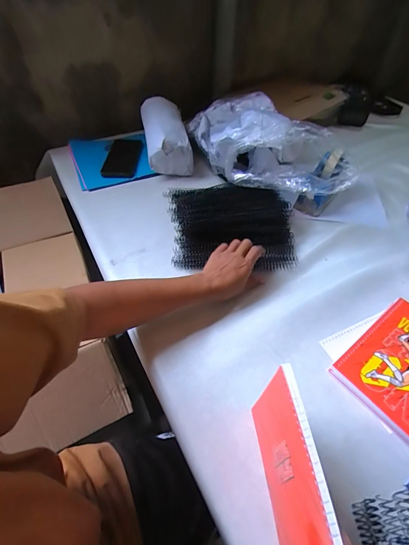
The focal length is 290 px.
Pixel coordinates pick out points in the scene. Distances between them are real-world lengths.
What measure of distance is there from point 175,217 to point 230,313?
0.862 feet

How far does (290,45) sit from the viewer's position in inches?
41.68

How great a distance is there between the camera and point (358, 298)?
0.527 metres

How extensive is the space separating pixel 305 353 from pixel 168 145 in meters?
0.532

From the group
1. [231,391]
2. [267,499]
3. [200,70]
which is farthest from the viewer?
[200,70]

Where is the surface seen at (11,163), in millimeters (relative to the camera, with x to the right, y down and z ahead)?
(-574, -324, 873)

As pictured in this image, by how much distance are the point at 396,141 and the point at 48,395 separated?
3.921 feet

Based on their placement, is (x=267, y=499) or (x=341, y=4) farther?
(x=341, y=4)

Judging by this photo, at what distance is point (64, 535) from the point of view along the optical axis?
24.8 cm

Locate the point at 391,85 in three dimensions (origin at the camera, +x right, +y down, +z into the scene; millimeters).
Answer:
(859, -861, 1352)

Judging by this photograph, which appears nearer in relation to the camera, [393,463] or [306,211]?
[393,463]

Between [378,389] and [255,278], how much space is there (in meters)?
0.246

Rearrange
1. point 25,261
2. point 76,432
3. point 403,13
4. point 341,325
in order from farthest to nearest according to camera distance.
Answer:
point 403,13, point 25,261, point 76,432, point 341,325

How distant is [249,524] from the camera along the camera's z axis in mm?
327

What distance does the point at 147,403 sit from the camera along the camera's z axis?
3.379 ft

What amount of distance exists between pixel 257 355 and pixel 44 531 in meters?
0.307

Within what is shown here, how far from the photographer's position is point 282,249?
584 millimetres

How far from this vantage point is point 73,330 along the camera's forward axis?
0.329 m

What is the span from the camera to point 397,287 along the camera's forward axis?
1.801 ft

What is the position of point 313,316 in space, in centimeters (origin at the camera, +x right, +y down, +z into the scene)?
(18.4, 7.4, 49.5)

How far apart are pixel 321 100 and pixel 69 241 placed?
0.863m

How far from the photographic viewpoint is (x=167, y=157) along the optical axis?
70.8cm

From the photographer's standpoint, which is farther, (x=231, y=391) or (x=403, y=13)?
(x=403, y=13)
